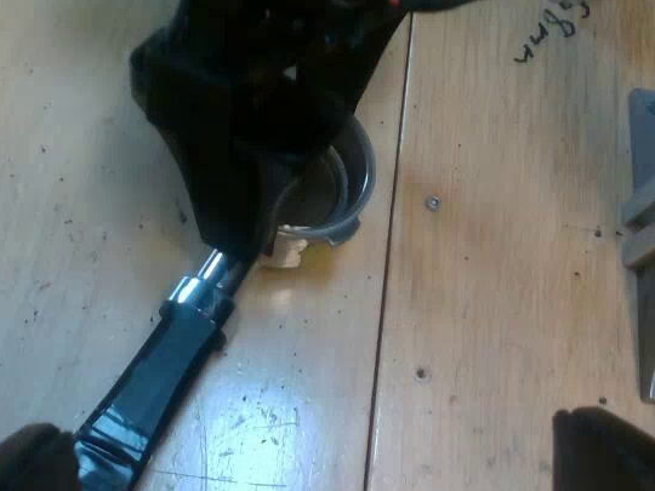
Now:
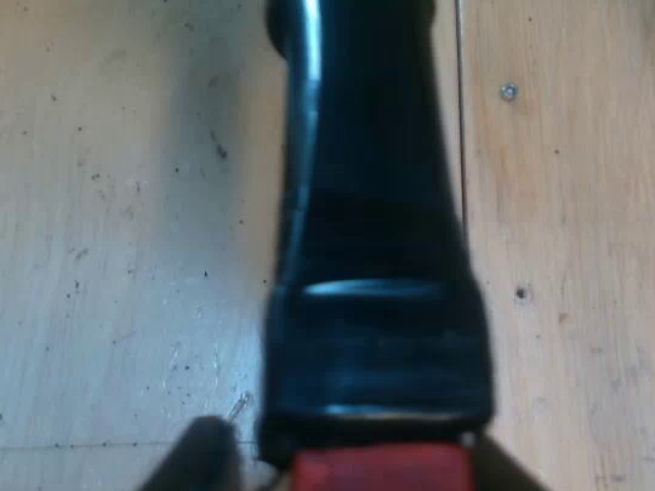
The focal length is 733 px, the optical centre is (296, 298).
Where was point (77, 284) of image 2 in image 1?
[35, 312]
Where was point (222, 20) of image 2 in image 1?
hidden
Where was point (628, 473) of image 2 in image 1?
out of view
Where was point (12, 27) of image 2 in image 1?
[17, 84]
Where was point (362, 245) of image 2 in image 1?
moved
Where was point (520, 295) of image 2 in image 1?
[420, 375]
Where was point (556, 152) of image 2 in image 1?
[465, 258]
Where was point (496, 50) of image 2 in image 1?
[428, 166]
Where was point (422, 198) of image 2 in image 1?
moved
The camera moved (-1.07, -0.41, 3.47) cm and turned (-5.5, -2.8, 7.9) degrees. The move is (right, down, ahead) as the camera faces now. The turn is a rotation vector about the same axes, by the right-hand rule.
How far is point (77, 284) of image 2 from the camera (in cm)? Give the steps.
In image 1: (35, 312)
Lens distortion: small
With the camera's turn undone = (35, 312) rotated by (5.5, 2.8, -7.9) degrees = (74, 275)
Disparity in y = 275 - 284 = -9 px, too small to triangulate
Depth by eye ≈ 23.3 cm
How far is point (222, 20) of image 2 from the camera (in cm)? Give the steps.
In image 1: hidden, so can't triangulate
Depth by eye ≈ 25.7 cm
